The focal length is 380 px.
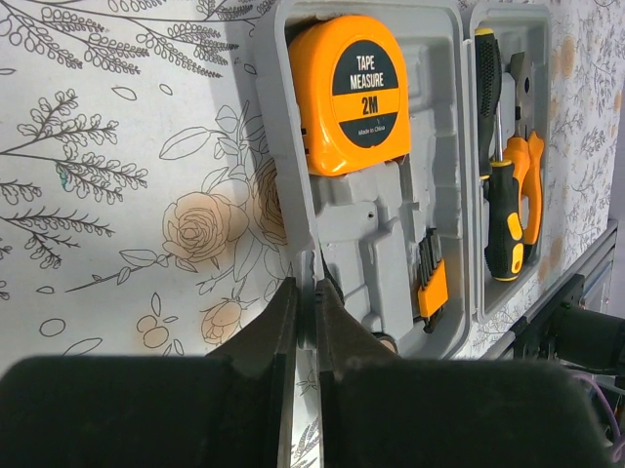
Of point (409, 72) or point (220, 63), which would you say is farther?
point (409, 72)

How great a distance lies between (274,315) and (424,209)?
132 millimetres

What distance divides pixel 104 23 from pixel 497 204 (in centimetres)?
22.8

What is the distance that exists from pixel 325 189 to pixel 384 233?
0.044 m

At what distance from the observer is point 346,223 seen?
0.171 metres

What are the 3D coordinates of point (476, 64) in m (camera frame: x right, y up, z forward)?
(0.089, 0.096, 0.208)

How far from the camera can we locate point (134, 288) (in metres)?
0.127

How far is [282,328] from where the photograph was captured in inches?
3.71

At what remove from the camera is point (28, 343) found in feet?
0.360

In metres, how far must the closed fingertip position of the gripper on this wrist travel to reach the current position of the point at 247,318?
0.031

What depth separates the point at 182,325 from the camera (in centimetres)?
14.1

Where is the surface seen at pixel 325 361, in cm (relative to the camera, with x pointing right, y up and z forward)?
(0.2, -2.4, 7.3)

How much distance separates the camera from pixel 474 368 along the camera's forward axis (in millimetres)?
33

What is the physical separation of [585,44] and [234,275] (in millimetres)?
449

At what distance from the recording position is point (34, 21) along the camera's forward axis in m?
0.100

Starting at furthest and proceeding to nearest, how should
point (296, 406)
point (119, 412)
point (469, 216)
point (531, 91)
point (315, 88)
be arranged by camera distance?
point (531, 91) → point (469, 216) → point (296, 406) → point (315, 88) → point (119, 412)

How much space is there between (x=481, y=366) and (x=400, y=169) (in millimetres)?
167

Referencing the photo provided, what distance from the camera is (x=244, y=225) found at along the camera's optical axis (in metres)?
0.152

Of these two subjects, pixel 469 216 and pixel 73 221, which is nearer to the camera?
pixel 73 221

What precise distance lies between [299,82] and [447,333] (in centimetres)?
18.1

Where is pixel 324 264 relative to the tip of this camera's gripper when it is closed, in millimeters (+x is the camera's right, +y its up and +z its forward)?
(8, 8, 12)

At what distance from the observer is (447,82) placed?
200 millimetres

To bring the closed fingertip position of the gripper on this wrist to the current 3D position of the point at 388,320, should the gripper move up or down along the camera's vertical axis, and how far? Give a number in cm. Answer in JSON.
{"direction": "down", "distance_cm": 2.3}

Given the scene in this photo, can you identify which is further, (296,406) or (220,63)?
(296,406)

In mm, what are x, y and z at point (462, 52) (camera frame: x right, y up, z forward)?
(76, 96, 193)

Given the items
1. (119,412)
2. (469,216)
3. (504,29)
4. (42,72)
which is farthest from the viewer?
(504,29)

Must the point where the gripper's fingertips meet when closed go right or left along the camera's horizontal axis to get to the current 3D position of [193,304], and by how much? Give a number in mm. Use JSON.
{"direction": "left", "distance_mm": 42}
